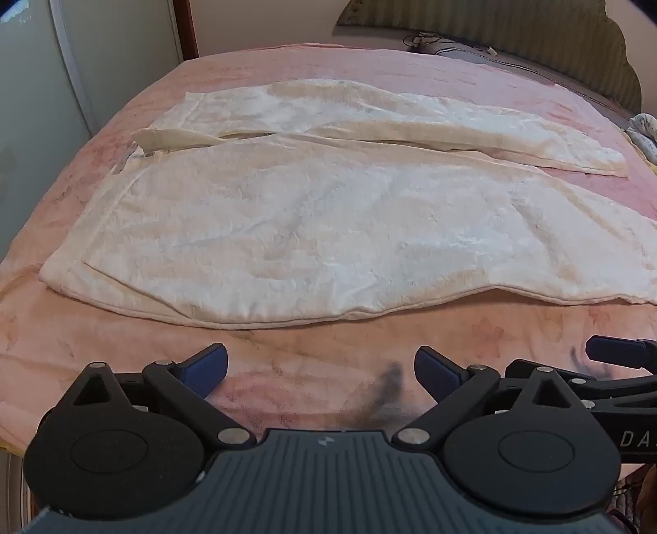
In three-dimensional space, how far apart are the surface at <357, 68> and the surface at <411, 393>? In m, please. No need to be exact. 0.61
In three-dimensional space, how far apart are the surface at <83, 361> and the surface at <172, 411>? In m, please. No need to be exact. 0.17
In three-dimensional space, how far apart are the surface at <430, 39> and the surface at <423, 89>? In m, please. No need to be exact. 0.95
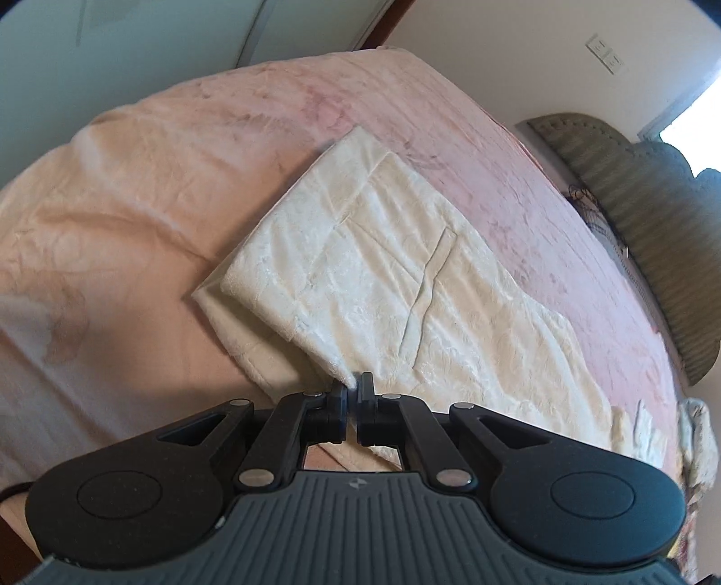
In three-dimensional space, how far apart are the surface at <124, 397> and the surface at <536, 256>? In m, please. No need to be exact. 0.48
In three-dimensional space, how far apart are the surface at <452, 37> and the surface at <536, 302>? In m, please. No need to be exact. 1.43
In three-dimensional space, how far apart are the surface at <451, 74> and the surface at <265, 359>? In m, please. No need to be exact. 1.58
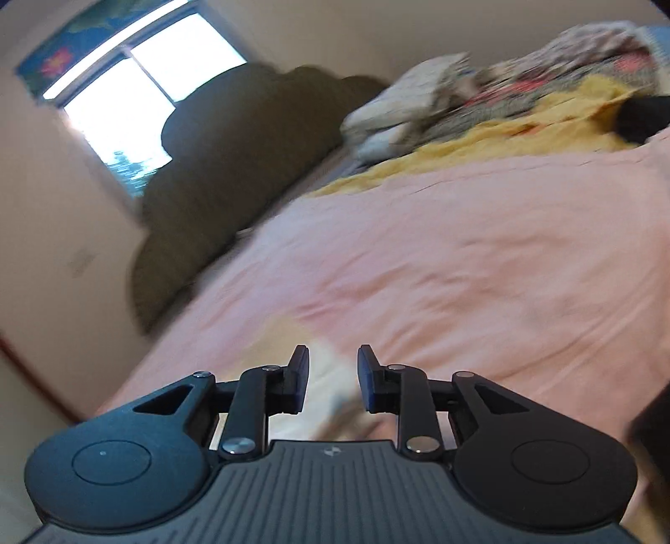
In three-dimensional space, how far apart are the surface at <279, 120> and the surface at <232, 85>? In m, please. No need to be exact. 0.34
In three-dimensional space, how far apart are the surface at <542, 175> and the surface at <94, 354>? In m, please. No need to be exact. 1.92
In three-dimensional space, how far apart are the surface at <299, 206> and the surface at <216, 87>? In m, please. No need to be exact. 1.18
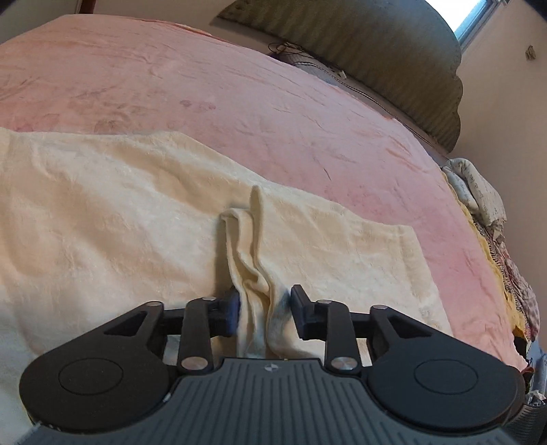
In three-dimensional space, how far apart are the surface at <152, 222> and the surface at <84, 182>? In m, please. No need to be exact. 0.06
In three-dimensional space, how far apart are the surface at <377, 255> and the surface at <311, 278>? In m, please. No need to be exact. 0.10
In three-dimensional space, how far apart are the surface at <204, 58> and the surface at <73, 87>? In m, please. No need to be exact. 0.27
